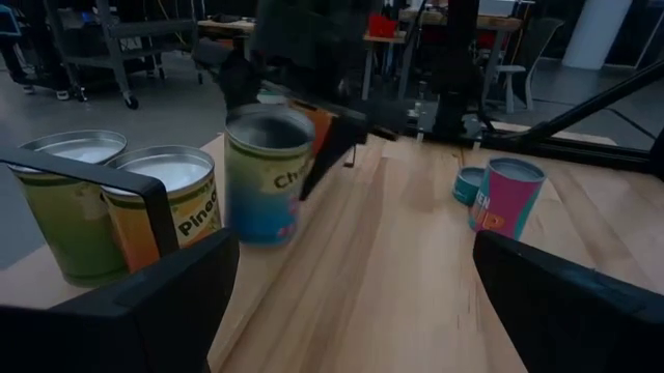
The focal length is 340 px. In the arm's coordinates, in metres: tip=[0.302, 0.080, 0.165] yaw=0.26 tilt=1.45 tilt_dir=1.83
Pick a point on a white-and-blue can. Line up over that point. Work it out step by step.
White-and-blue can: pixel (271, 131)
Where the gripper would land: below the picture
Offset right in the picture ≈ -0.057 m
Offset up in the picture ≈ 0.150 m
Picture right, in the arm's axes = (cos(yaw), sin(yaw)) = (cos(0.26), sin(0.26)) = (0.966, 0.257)
Picture up, in the arm's axes = (-sin(yaw), cos(yaw)) = (-0.257, 0.966)
Move = offset right × picture right + offset up × picture up = -0.057 × (0.966, 0.257) + 0.150 × (-0.257, 0.966) = (-0.094, 0.130) m
Goal = tip + move = (0.302, 0.080) + (-0.094, 0.130) = (0.208, 0.210) m
Length of the move = √((-0.094)² + 0.130²) = 0.160 m
Already lined up (within 0.02 m)? 0.160 ≥ 0.02, so no
